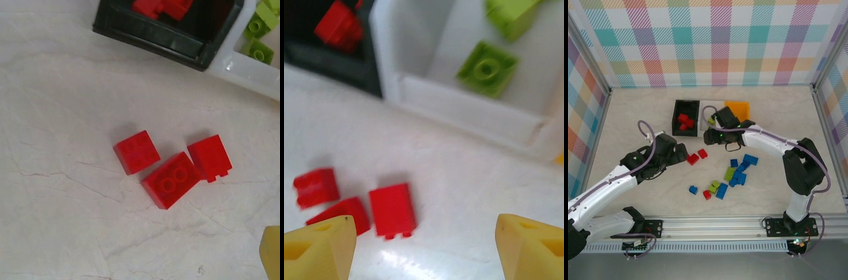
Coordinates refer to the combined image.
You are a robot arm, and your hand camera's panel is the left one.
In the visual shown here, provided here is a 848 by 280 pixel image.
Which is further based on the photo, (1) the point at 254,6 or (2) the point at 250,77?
(2) the point at 250,77

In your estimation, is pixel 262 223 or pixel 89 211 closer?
pixel 89 211

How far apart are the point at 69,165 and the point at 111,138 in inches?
1.88

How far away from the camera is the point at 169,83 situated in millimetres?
288

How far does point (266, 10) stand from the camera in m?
0.306

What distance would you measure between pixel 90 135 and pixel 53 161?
0.139 feet

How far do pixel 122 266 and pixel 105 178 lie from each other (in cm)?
8.0

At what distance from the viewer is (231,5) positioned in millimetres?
238

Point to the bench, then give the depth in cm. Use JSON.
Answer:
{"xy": [17, 114], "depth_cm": 23.2}

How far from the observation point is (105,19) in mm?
237

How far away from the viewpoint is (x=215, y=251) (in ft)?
0.874

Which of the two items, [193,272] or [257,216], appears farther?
[257,216]

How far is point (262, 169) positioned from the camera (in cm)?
30.4

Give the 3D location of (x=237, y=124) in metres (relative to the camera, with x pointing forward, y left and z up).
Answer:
(0.305, -0.110, 0.018)

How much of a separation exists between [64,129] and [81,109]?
0.026 meters

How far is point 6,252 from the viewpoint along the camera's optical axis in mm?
209

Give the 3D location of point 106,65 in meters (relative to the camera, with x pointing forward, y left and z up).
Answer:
(0.269, 0.035, 0.076)

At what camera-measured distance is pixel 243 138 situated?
0.304 meters
